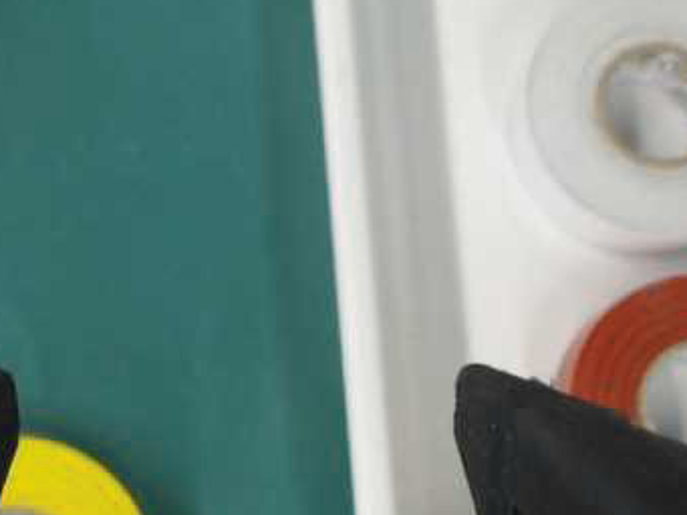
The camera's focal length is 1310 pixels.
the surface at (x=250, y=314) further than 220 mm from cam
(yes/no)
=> Yes
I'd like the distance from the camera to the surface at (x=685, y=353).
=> 356 mm
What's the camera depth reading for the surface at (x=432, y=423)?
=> 359 mm
